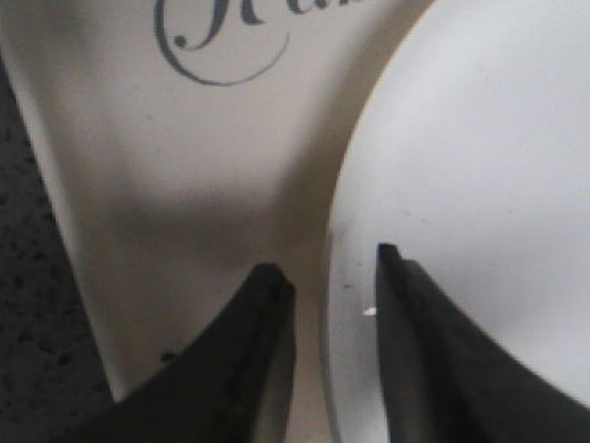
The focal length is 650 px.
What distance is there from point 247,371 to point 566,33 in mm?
123

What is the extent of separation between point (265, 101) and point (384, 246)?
0.041 m

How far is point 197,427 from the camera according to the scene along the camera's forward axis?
0.225 feet

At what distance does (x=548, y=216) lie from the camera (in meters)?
0.160

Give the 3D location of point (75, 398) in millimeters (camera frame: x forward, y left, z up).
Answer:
(135, 42, -34)

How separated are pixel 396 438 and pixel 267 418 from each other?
0.029 meters

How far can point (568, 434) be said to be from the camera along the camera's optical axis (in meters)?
0.067

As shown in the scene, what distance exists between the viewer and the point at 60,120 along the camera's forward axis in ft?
0.412

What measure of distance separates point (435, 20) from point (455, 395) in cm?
8.8

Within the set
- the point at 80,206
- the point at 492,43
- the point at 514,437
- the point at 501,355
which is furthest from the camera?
the point at 492,43

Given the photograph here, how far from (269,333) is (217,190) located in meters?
0.049

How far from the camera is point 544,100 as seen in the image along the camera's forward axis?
0.522ft

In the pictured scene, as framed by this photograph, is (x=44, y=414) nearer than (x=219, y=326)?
No

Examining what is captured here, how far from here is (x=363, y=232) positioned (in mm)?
143

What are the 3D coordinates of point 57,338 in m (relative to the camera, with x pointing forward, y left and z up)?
(0.133, 0.046, -0.022)

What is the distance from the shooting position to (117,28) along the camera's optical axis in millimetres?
134

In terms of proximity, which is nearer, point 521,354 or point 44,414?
point 44,414

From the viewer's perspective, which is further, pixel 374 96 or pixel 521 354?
pixel 521 354

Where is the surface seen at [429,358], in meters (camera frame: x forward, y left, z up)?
(0.092, -0.019, -0.019)

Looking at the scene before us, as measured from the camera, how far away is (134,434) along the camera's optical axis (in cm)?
6.9

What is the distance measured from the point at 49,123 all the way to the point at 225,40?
4.0 centimetres

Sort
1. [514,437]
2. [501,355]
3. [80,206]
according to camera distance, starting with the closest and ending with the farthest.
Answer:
[514,437] < [501,355] < [80,206]

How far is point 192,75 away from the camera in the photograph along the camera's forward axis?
138 millimetres
